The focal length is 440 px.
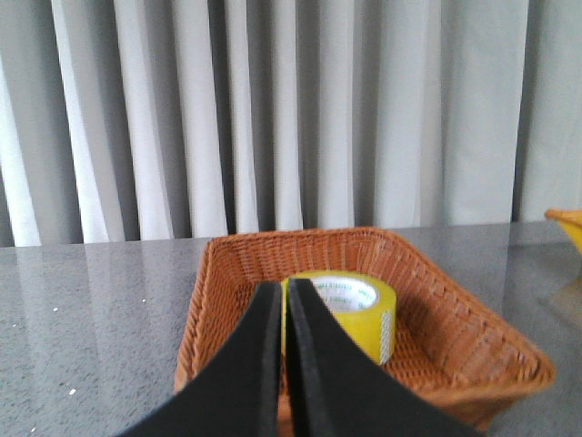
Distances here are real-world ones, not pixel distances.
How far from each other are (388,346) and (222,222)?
0.458 meters

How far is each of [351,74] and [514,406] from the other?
535mm

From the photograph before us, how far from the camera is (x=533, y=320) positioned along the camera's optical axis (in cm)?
46.8

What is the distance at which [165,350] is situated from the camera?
1.435 ft

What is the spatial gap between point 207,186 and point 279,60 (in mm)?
239

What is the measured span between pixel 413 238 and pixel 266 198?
262 mm

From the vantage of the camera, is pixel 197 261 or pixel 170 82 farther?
pixel 170 82

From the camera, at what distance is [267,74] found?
74.0 centimetres

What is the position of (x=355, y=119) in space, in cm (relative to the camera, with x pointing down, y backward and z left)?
(-13.4, -75.9, -10.8)

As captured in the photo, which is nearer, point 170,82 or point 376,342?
point 376,342

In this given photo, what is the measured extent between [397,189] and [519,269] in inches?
9.97

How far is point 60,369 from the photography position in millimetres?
417

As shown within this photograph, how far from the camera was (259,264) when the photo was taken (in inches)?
22.25

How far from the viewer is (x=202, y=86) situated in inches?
28.26

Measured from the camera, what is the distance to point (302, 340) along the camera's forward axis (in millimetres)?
84

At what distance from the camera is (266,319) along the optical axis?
9.2 centimetres

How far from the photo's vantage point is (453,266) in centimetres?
62.3

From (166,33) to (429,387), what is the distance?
655mm

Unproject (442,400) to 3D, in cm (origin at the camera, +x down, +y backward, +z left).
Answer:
(11.8, -26.3, -8.8)

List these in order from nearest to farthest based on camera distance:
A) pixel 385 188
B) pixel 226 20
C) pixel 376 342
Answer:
pixel 376 342, pixel 226 20, pixel 385 188

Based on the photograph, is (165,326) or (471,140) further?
(471,140)

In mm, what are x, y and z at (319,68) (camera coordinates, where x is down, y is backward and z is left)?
(-217, -747, -47)

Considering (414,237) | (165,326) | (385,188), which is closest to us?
(165,326)
